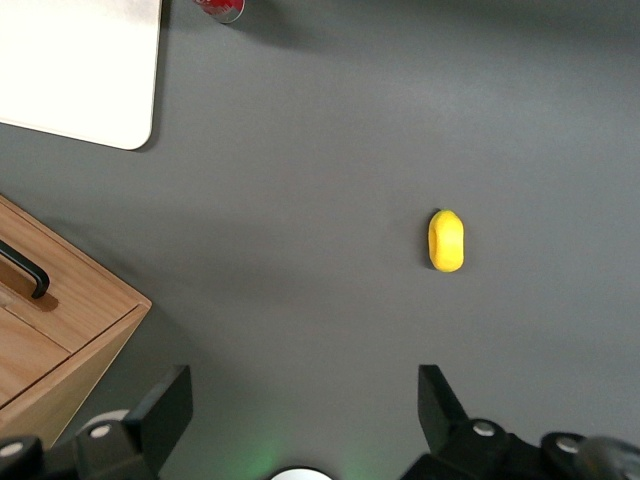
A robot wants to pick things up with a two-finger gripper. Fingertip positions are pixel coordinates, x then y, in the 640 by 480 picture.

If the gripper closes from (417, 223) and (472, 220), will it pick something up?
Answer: Yes

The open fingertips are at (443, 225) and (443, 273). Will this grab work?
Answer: No

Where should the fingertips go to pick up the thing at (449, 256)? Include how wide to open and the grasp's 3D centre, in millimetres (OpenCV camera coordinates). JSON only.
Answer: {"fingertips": [[421, 240], [465, 238]], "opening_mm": 59, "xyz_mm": [160, -1, 520]}

